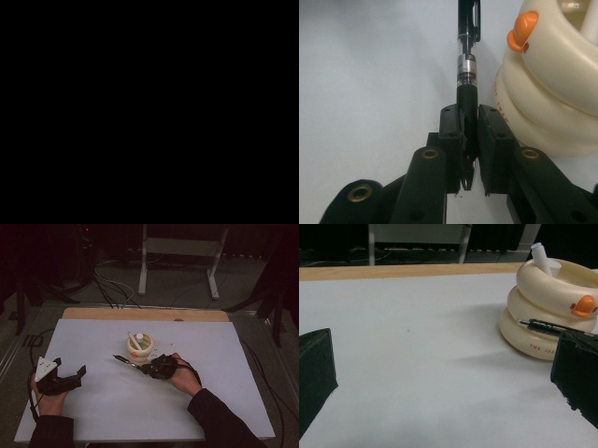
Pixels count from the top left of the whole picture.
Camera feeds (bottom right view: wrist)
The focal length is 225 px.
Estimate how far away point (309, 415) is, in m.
0.072
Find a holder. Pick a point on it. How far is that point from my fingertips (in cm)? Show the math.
Where the fingertips would meet: pixel (440, 344), depth ≈ 11.4 cm
Holder: pixel (559, 309), depth ≈ 22.8 cm
Ahead = object depth - fingertip depth = 22.8 - 11.4 = 11.4 cm
Right of the fingertips ≈ 13.1 cm
Down from the fingertips ≈ -2.9 cm
Total distance = √(ahead² + right² + down²) = √(11.4² + 13.1² + (-2.9)²) = 17.6 cm
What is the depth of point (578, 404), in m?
0.076
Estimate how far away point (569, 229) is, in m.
1.193
